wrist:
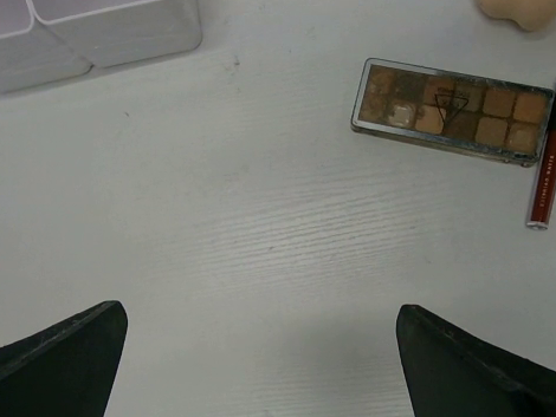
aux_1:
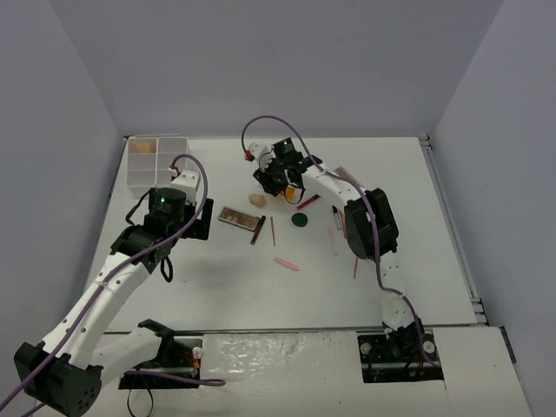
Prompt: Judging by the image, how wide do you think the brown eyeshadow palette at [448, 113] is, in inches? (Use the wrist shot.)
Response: 2.1 inches

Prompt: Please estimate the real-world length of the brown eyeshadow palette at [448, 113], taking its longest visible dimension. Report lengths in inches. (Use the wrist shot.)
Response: 5.0 inches

